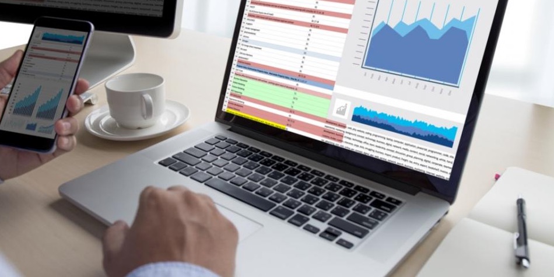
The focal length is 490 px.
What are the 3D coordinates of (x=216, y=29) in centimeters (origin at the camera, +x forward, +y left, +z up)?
(256, 32, 58)

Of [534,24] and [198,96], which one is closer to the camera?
[198,96]

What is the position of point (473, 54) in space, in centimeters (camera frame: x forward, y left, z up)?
(59, -24, 10)

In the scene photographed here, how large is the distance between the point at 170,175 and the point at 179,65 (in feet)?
1.77

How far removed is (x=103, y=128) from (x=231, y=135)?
228mm

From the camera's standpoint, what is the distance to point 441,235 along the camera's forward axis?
587mm

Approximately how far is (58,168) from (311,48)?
1.35 feet

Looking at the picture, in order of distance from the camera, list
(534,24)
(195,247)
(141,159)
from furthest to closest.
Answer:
1. (534,24)
2. (141,159)
3. (195,247)

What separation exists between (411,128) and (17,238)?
49cm

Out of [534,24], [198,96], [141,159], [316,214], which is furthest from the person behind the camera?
[534,24]

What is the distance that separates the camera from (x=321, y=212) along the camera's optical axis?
0.58m

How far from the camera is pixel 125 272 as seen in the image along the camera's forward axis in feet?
1.48

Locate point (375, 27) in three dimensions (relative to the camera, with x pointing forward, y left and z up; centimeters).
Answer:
(66, -13, 15)

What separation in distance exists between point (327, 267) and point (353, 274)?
0.03 m

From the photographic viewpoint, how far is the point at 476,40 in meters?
0.59

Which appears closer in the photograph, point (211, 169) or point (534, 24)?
point (211, 169)

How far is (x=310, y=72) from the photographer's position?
0.71m

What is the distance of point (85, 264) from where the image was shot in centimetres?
52

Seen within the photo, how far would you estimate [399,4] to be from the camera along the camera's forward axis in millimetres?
643

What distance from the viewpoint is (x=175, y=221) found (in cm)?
47

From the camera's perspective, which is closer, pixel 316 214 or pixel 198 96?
pixel 316 214

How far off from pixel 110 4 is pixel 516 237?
2.35ft

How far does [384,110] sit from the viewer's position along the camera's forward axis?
25.3 inches
